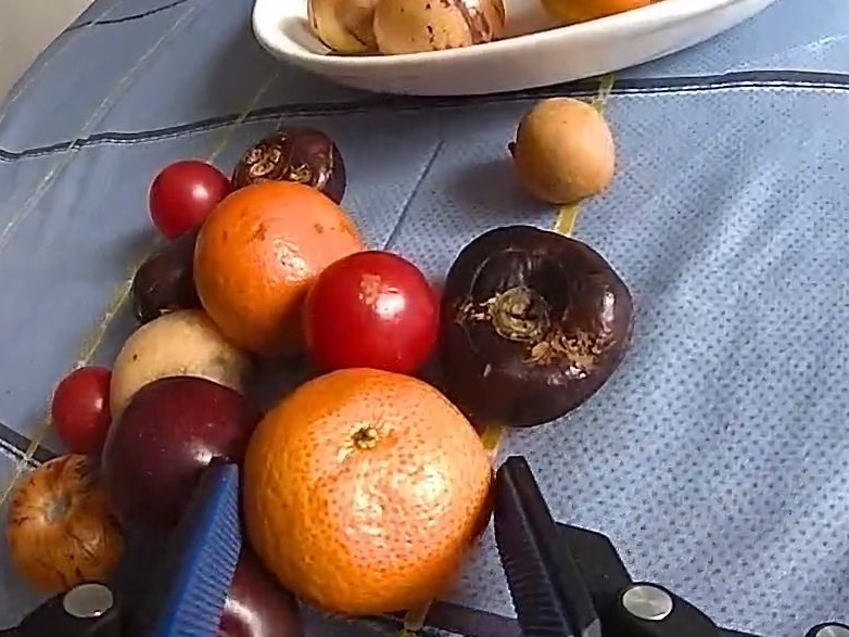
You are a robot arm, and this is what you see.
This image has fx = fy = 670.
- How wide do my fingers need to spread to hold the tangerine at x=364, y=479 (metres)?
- 0.042 metres
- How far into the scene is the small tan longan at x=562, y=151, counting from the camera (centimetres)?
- 15.9 centimetres
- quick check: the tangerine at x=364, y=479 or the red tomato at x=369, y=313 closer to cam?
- the tangerine
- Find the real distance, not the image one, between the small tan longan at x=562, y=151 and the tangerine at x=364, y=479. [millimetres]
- 98 millimetres
